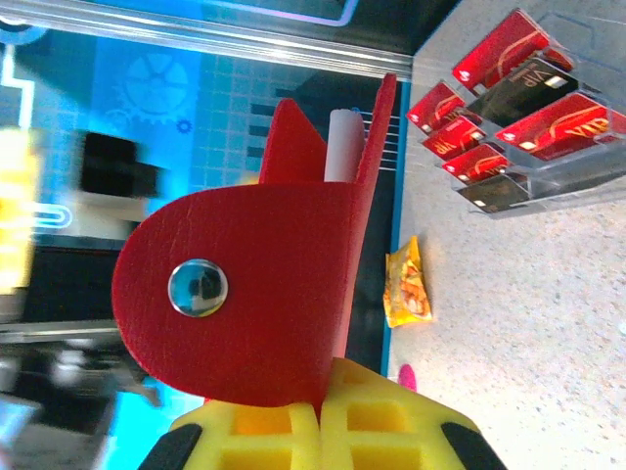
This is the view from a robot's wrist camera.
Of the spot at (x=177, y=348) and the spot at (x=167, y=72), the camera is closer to the spot at (x=177, y=348).
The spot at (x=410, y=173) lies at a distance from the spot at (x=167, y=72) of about 50 cm.
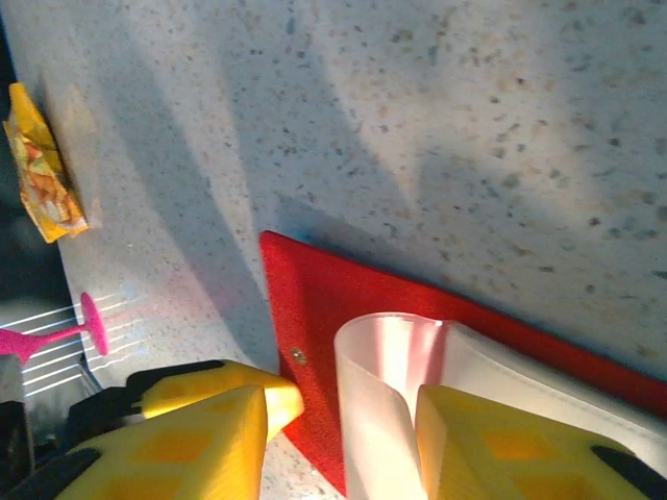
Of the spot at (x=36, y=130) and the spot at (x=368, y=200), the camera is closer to the spot at (x=368, y=200).
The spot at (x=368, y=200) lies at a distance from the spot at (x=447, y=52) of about 5 cm.
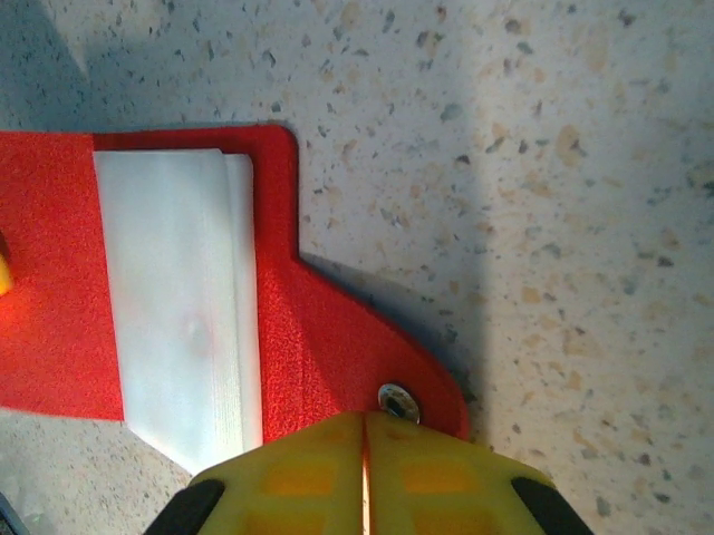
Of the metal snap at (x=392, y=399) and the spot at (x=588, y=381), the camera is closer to the spot at (x=588, y=381).
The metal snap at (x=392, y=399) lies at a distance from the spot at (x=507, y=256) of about 4 cm.
